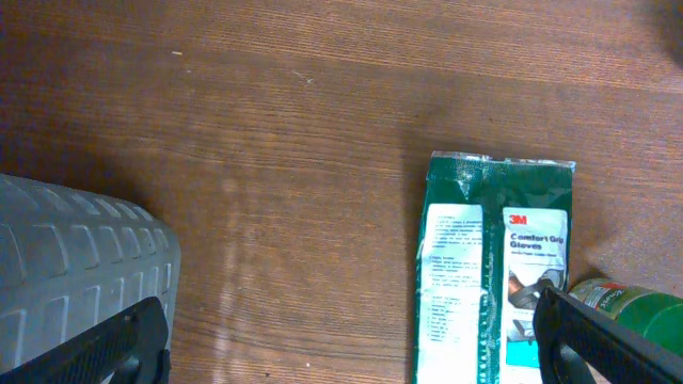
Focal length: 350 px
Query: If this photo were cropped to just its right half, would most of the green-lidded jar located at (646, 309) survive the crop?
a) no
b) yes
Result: b) yes
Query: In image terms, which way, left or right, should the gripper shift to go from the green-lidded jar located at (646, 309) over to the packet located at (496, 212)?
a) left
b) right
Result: a) left
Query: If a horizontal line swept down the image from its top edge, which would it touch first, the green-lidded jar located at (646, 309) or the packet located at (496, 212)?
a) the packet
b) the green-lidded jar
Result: a) the packet
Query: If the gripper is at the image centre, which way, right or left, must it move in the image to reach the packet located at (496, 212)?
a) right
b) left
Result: a) right
